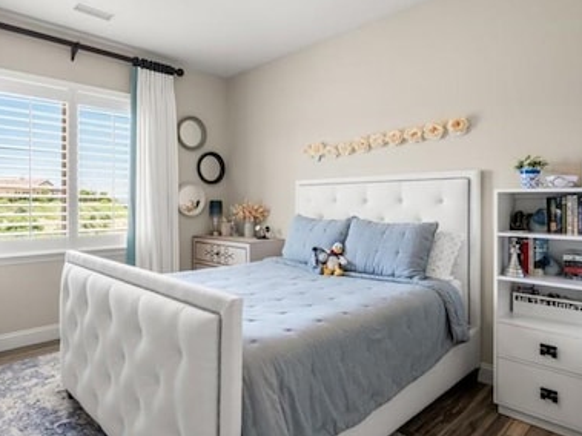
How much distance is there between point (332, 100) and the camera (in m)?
3.59

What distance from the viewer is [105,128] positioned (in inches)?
136

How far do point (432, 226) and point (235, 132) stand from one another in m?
2.54

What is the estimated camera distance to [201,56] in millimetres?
3799

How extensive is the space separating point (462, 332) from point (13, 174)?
3.37m

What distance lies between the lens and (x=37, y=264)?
3.07 meters

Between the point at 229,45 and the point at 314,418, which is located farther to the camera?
the point at 229,45

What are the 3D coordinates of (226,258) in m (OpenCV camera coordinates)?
(-0.64, 0.38, 3.79)

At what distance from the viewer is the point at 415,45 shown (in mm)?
3067

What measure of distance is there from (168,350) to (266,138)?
120 inches

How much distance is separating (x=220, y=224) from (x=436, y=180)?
2.32m

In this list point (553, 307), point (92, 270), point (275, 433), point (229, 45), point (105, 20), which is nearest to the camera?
point (275, 433)

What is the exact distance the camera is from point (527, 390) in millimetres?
2358

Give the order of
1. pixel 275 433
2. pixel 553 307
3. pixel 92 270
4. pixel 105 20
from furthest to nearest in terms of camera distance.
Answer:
pixel 105 20 → pixel 553 307 → pixel 92 270 → pixel 275 433

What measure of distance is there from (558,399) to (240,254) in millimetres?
2355

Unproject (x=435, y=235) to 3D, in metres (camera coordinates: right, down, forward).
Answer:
(0.94, 0.11, 2.84)

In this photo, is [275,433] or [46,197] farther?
[46,197]

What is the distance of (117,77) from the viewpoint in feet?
11.4

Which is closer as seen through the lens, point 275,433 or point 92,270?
point 275,433

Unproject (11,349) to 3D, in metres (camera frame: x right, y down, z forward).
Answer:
(-2.21, 1.03, 2.92)

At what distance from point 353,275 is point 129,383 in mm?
1583

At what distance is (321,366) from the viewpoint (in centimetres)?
158

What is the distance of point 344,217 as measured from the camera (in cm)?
337
